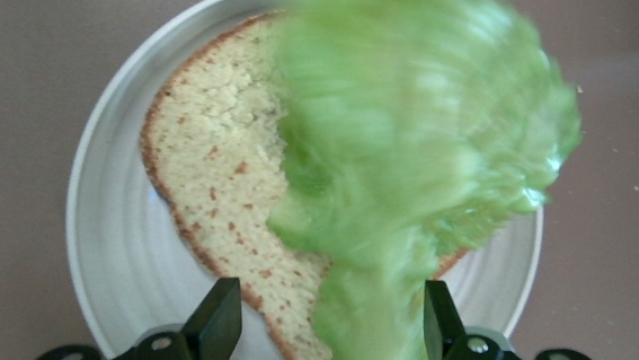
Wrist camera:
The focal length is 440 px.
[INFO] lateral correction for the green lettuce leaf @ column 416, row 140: Right by 3.0 cm
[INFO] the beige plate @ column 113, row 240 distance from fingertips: 9.2 cm
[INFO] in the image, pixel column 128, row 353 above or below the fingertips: Below
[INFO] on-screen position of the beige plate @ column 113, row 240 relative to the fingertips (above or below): Above
